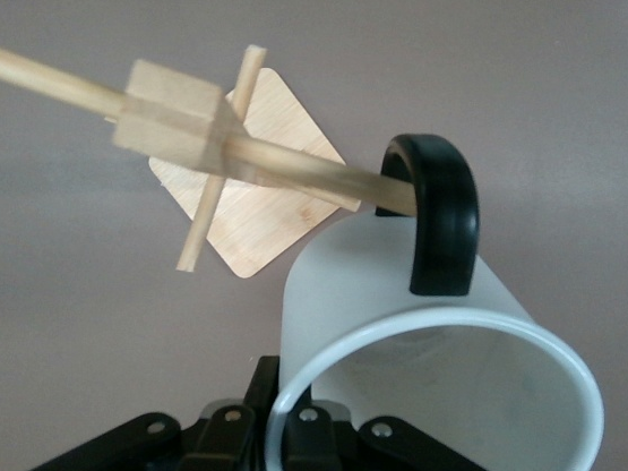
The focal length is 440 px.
Can you tell how far the spot at [93, 280] is from the camera? Tell me briefly.
0.455 metres or so.
Determine whether the spot at [584, 453] is positioned at a distance of less than 0.3 metres from the camera.
Yes.
How far does the spot at [151, 384] lie from the point of view of this shot? Tell me briefly.
Maybe 0.469 metres.
How far away does the spot at [608, 151] sit from the point where this was shot? Tell me briefly.
0.474 metres from the camera.
distance camera the spot at [248, 186]
Tell me briefly.
0.445 metres, roughly.
How far away does the spot at [194, 237] sit from the point where this was shot? Tell me briefly.
0.230 metres.
